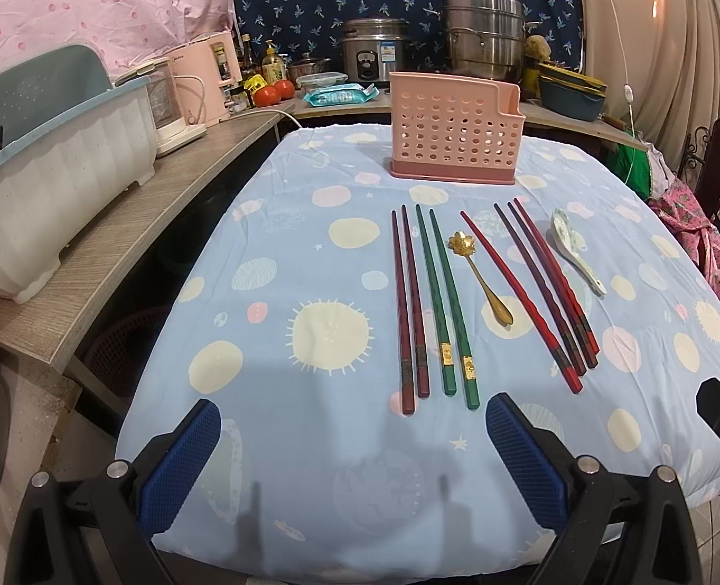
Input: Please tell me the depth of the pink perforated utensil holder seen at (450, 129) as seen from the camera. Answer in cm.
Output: 37.9
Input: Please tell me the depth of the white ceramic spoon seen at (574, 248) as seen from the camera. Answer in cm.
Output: 30.3
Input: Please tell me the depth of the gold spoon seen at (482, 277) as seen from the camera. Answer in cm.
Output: 28.4
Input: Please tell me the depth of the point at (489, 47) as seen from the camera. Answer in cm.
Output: 71.8
